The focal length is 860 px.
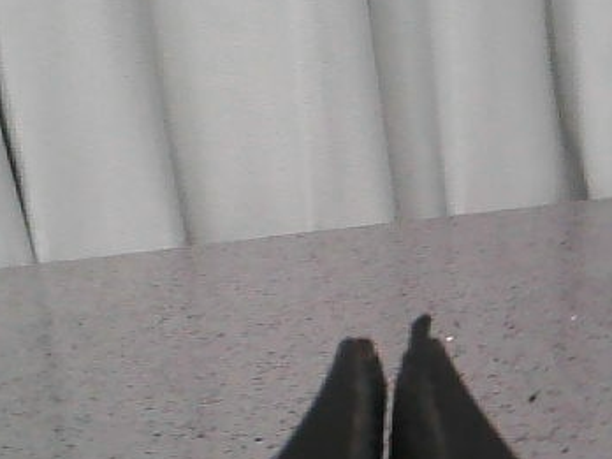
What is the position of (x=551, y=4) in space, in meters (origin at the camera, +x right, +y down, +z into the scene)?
(0.188, -0.173, 0.643)

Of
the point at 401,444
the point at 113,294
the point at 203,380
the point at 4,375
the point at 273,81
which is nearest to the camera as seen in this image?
the point at 401,444

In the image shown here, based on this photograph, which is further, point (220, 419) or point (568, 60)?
point (568, 60)

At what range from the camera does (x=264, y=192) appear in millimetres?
666

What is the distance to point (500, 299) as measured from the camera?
1.677 ft

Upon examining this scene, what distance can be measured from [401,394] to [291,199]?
22.11 inches

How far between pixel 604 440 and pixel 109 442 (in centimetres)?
21.8

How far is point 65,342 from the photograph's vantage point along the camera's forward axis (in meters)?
0.523

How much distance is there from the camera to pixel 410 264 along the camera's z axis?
57.4cm

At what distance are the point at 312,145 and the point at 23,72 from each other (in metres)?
0.200

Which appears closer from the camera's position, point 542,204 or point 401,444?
point 401,444

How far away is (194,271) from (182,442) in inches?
8.24

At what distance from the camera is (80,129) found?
618 mm

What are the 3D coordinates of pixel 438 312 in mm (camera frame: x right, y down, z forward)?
(77, 48, 505)

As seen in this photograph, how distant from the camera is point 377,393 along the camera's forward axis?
0.316 ft

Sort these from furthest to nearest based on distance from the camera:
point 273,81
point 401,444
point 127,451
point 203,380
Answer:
point 273,81 > point 203,380 > point 127,451 > point 401,444

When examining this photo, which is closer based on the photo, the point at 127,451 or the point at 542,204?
the point at 127,451

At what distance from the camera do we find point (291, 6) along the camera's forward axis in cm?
58.6

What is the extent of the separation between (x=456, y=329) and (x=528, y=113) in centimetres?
23.5

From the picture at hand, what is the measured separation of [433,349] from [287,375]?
35.0cm

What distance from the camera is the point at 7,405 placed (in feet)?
1.512

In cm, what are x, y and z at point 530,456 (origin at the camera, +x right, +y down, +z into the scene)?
(9.3, 9.4, 36.4)

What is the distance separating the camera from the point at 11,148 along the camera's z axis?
632 mm
